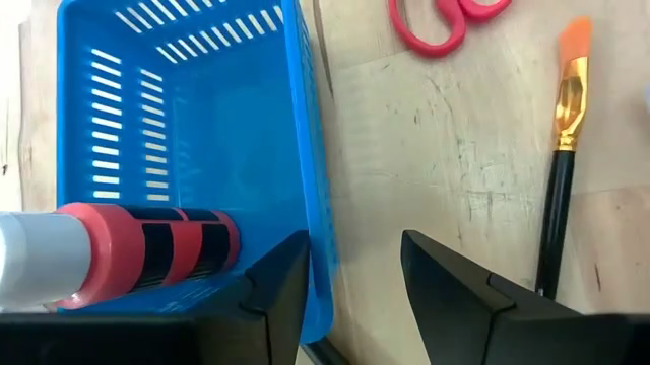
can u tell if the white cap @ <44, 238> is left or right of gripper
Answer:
left
